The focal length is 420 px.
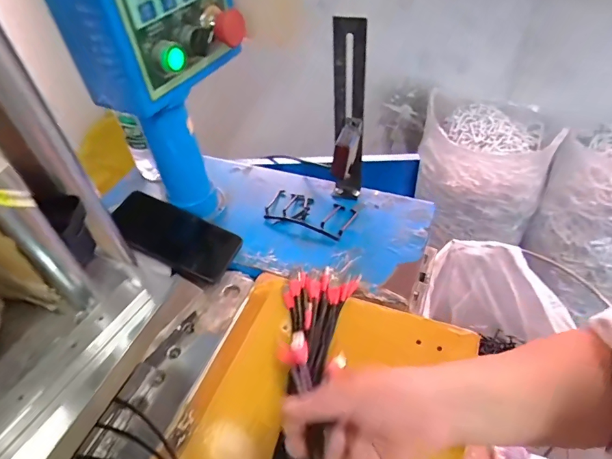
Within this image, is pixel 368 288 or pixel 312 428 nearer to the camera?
pixel 312 428

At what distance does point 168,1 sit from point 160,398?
1.274 ft

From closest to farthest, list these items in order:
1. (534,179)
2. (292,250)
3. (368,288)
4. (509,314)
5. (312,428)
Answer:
(312,428) < (368,288) < (292,250) < (509,314) < (534,179)

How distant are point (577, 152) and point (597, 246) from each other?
0.234 meters

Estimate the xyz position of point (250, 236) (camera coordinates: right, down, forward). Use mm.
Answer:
(-74, 10, 554)

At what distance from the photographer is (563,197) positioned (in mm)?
1047

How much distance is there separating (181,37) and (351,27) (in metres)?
0.177

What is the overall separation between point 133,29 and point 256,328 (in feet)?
1.051

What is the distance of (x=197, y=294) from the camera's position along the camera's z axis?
0.476 m

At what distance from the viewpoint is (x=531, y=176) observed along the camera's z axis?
1011mm

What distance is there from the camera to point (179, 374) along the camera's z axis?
17.26 inches

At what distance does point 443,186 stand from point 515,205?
0.615 feet

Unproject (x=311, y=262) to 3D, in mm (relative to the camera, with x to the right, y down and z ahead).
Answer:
(7, 42, 524)

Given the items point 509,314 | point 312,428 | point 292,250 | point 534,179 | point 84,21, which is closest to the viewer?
point 312,428

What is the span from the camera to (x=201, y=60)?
442 mm

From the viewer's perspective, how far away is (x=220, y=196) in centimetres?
60.7

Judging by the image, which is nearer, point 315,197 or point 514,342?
point 315,197

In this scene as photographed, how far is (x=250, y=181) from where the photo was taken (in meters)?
0.638

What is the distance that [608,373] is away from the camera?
1.130 ft

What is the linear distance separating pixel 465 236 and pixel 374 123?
506 millimetres

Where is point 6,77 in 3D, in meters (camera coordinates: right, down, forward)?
(-0.223, -0.114, 0.313)

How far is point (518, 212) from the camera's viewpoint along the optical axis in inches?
42.17

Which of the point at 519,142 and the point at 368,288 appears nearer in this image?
the point at 368,288
